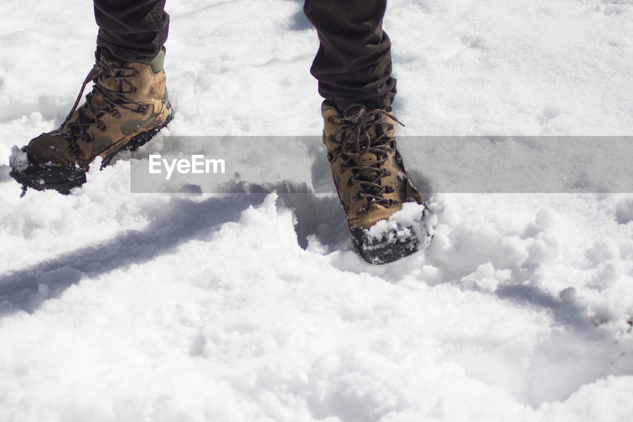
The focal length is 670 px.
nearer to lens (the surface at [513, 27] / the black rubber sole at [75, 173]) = black rubber sole at [75, 173]
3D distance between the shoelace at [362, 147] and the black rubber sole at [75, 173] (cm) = 44.6
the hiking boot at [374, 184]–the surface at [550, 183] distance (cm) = 28.6
